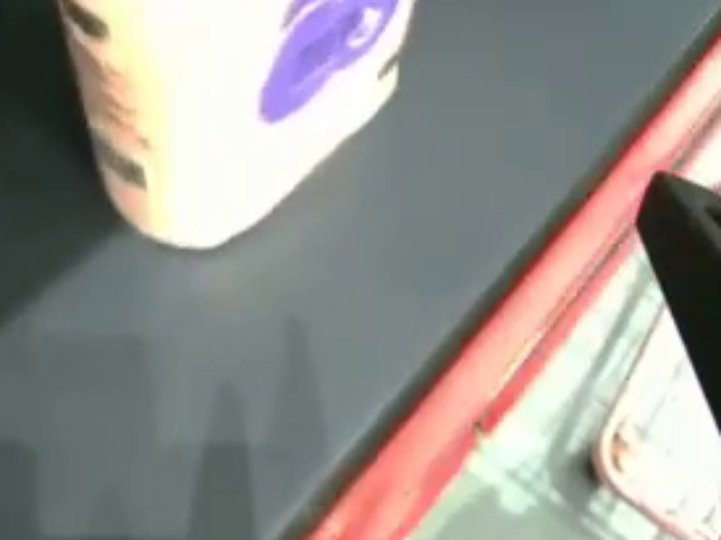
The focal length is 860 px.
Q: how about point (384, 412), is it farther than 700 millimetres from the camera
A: No.
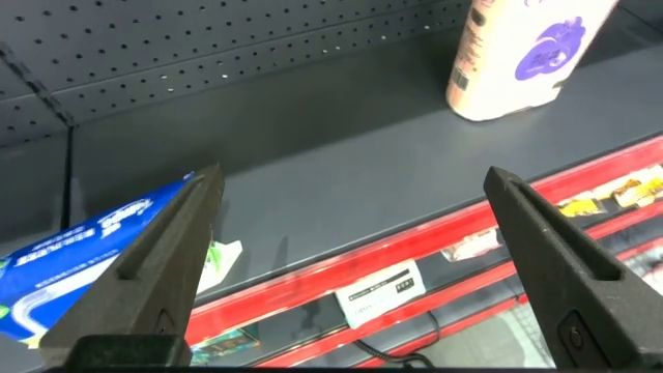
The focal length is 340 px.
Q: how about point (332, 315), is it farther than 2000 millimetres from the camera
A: No.
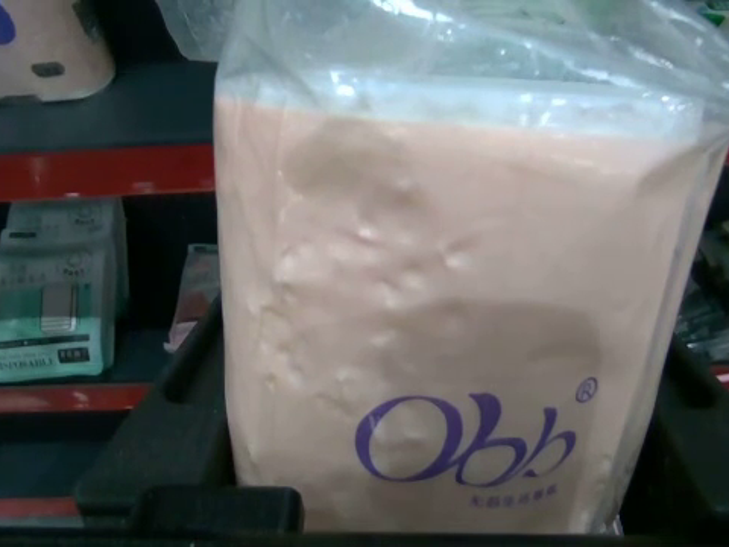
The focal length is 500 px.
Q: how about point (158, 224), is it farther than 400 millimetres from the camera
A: Yes.
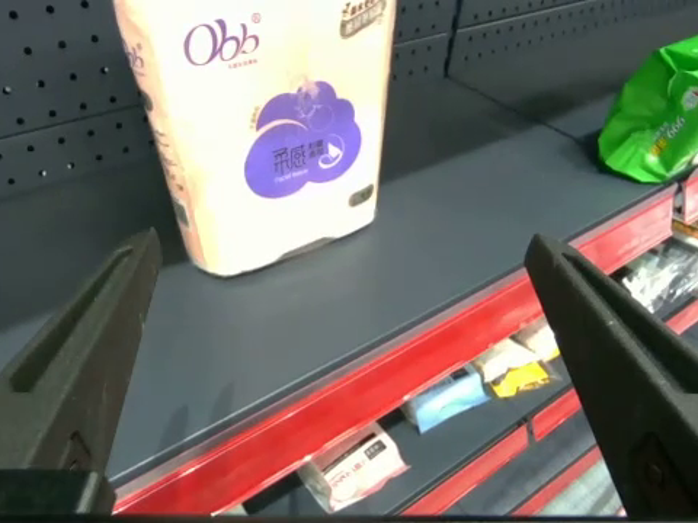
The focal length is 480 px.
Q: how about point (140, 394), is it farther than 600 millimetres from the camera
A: No.
